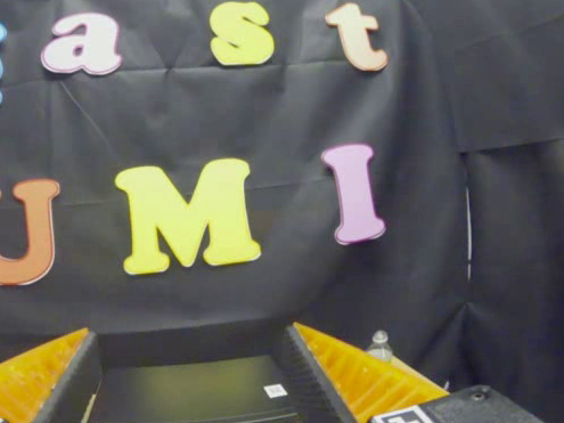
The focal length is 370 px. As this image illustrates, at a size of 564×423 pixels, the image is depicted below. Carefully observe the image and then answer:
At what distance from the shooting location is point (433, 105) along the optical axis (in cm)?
121.6

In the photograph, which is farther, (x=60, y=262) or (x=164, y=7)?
(x=164, y=7)

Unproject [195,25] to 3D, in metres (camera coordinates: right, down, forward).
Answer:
(-0.242, -0.671, 0.995)

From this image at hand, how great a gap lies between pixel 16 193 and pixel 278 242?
0.729 metres

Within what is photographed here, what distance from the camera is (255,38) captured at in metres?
1.061

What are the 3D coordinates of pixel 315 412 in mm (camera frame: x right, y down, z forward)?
(16, 77, 106)

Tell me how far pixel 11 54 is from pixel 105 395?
109.3 cm

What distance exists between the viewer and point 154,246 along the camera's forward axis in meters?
0.898

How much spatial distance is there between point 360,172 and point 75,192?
0.818 m

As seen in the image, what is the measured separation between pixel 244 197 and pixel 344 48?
703 mm

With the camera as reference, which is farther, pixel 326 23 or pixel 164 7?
pixel 326 23

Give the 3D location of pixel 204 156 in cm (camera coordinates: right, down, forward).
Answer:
(-20.7, -17.0, 96.9)

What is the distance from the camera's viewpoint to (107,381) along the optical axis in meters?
0.558

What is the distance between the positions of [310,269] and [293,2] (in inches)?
41.13

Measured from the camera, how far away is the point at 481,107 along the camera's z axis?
1119mm

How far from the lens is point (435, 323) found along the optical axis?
3.879 feet

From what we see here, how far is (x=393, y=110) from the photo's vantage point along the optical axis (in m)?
1.159

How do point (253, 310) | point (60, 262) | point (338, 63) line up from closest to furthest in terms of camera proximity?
point (60, 262) → point (253, 310) → point (338, 63)

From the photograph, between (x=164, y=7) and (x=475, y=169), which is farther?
(x=475, y=169)

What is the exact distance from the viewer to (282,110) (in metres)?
1.060

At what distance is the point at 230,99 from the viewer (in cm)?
100.2

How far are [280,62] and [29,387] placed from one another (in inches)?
45.99

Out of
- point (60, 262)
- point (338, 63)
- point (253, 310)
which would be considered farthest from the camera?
point (338, 63)
